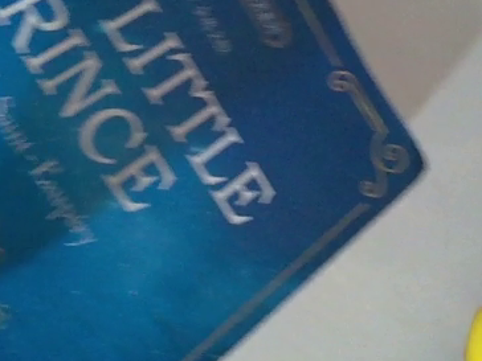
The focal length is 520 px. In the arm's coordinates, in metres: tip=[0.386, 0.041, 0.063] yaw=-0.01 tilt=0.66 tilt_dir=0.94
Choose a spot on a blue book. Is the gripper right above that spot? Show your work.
Blue book: pixel (82, 122)
Going straight down, the gripper lands at: (157, 298)
Error right in the picture: about -0.016 m
Error up in the picture: about 0.040 m
Picture right, in the arm's axes = (cos(yaw), sin(yaw)) = (cos(-0.01), sin(-0.01)) = (1.000, -0.010)
Picture up, in the arm's axes = (-sin(yaw), cos(yaw)) = (0.010, 1.000)
Move = error right * picture right + error up * picture up = -0.016 * (1.000, -0.010) + 0.040 * (0.010, 1.000) = (-0.016, 0.040) m
Goal = tip + move = (0.386, 0.041) + (-0.016, 0.040) = (0.370, 0.081) m
Distance to move = sqrt((-0.016)^2 + 0.040^2) = 0.043 m
Lined up (within 0.02 m)? 0.043 >= 0.02, so no
